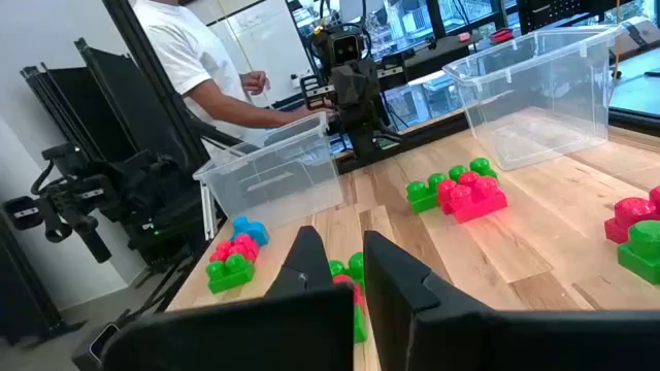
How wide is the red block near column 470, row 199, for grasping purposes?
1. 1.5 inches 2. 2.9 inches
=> 2
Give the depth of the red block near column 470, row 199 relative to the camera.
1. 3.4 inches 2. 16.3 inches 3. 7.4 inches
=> 2
